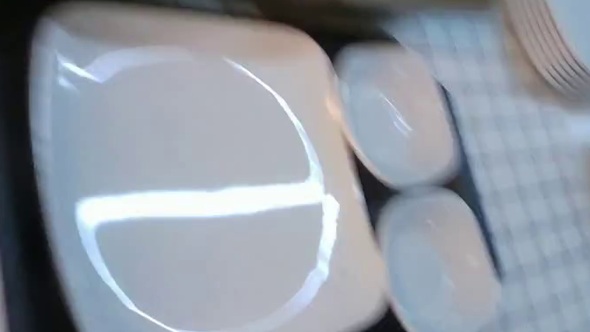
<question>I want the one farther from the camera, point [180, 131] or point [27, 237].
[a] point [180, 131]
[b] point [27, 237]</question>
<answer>a</answer>
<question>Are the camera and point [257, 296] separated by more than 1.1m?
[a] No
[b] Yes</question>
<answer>a</answer>
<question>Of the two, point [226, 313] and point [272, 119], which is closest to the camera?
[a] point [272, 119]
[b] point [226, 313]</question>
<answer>b</answer>
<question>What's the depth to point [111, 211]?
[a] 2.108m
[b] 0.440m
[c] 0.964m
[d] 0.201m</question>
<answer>b</answer>
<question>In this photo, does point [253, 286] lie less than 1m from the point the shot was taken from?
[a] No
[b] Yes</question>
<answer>b</answer>
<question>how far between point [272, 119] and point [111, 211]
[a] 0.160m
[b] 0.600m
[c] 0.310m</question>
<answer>a</answer>
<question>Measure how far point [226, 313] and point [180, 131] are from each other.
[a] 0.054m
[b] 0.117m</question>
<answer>b</answer>
